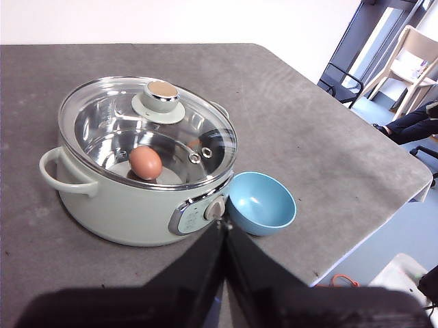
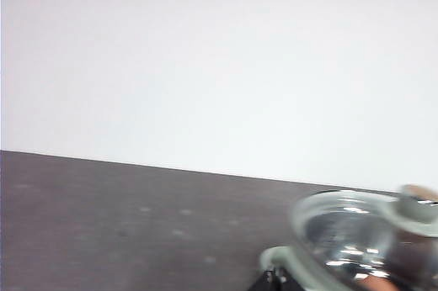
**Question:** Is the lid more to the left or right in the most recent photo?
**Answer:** Right

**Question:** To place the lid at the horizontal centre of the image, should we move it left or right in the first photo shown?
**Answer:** Right

